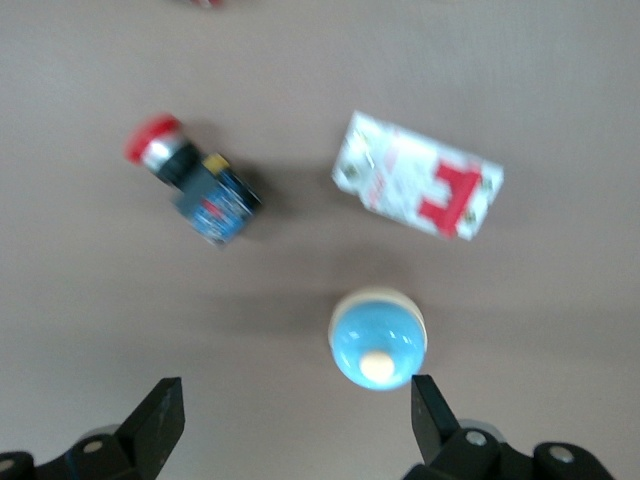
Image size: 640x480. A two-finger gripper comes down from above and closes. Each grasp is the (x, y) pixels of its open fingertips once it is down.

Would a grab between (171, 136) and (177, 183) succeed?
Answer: No

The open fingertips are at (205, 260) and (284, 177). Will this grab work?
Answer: Yes

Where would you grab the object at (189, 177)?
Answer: [[165, 216], [257, 143]]

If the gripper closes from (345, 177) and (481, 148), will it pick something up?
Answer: Yes

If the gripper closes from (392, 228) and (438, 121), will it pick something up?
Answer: Yes

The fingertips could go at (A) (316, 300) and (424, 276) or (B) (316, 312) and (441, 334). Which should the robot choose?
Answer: B

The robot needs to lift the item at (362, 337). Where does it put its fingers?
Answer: [[316, 330], [440, 333]]

